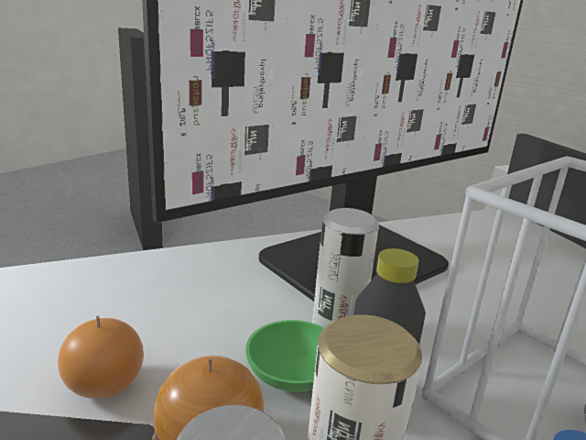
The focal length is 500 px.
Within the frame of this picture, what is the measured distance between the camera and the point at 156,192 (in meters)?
0.440

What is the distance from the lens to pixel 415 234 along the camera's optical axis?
0.764m

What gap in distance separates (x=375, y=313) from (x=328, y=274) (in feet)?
0.335

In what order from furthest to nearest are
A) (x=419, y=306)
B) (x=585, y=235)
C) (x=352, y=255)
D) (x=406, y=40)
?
1. (x=406, y=40)
2. (x=352, y=255)
3. (x=419, y=306)
4. (x=585, y=235)

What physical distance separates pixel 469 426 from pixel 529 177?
0.213 m

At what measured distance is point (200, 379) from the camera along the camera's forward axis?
0.344m

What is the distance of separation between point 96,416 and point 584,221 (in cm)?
72.1

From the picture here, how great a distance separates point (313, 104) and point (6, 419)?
38.2cm

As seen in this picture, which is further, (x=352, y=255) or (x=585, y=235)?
(x=352, y=255)

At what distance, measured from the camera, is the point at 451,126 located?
685 mm

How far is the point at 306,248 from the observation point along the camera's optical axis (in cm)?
67.1

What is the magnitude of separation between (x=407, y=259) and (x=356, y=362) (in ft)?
0.347

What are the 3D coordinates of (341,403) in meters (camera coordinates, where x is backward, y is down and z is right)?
(-0.296, 0.110, 0.030)

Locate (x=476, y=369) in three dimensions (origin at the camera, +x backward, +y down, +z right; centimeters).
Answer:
(-47.8, 14.6, 18.0)

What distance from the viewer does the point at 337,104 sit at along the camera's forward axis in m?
0.535

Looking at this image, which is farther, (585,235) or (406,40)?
(406,40)

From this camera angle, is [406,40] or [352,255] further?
[406,40]

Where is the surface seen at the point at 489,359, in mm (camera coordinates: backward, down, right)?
(-377, 108, 152)

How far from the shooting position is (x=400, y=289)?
0.365 metres

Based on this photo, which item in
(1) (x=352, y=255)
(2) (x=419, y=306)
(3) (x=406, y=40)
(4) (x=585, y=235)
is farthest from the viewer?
(3) (x=406, y=40)

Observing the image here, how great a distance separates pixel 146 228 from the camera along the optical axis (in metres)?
2.557

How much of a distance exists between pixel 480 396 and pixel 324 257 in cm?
17.6

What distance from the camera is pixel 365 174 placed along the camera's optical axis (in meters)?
0.607
